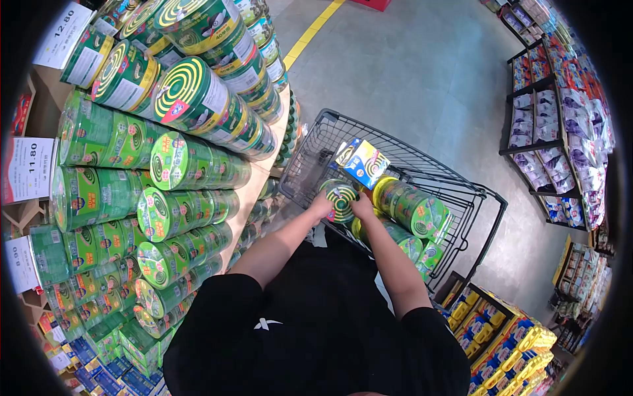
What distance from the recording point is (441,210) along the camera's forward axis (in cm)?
53.9

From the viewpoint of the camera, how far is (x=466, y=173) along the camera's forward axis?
1.241 meters

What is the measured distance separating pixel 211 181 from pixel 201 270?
38.2cm

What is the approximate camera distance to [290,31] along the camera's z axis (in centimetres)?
127.5

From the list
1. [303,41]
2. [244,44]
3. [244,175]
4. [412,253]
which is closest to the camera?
[244,44]

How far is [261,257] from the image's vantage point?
0.406 metres

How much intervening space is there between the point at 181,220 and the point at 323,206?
38.4cm

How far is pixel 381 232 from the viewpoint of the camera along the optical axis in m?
0.502

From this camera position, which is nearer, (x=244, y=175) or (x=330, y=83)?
(x=244, y=175)

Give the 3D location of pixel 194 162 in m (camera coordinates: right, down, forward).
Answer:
(-0.256, -0.079, 0.386)

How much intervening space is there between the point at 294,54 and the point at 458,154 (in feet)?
5.078

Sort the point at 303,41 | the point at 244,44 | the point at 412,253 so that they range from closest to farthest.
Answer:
the point at 244,44, the point at 412,253, the point at 303,41

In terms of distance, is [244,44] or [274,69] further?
[274,69]

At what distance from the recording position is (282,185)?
70.9cm

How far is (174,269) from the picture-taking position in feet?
1.325

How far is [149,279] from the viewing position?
1.245 ft

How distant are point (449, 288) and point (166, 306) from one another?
184.8 cm

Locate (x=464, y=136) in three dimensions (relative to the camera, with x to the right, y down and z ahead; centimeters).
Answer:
(129.4, -52.3, 128.3)

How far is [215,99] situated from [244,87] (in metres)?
0.154

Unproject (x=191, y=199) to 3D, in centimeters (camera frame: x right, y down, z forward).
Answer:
(-31.3, 0.1, 46.3)

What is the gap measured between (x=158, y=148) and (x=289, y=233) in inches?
15.14

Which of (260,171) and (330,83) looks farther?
(330,83)

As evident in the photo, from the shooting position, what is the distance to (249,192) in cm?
76.8
